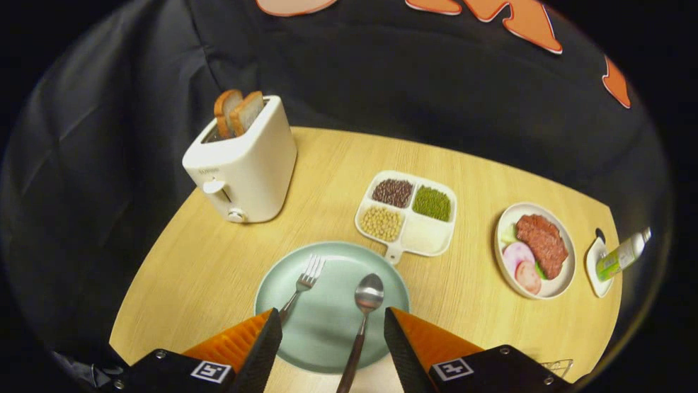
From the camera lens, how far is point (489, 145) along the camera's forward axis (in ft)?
1.74

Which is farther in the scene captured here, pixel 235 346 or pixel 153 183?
pixel 153 183

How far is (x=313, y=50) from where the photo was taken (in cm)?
49.0

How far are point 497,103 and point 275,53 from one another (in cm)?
60.7

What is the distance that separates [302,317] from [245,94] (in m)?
0.77

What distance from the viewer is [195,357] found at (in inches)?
2.21

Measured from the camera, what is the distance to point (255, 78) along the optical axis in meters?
0.63

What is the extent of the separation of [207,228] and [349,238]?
0.923ft

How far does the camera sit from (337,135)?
0.60m

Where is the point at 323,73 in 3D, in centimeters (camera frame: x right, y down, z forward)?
(-6.3, -38.8, 55.1)

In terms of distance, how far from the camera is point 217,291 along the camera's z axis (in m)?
0.30

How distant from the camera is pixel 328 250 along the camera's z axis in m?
0.33

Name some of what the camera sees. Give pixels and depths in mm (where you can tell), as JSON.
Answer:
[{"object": "silver fork", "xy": [303, 285], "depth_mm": 306}, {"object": "bottle", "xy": [614, 259]}, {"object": "white toaster", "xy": [243, 167], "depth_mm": 274}, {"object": "spoon", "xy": [361, 330], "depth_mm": 249}, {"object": "pale green plate", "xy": [327, 323], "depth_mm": 270}, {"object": "wire cutlery holder", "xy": [555, 365]}]

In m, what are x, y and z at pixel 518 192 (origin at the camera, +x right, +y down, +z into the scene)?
(0.392, -0.021, 0.432)

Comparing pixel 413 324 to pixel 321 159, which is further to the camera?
pixel 321 159

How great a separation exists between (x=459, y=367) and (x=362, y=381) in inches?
10.01

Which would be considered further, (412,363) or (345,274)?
(345,274)

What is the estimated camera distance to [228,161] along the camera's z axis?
0.839ft
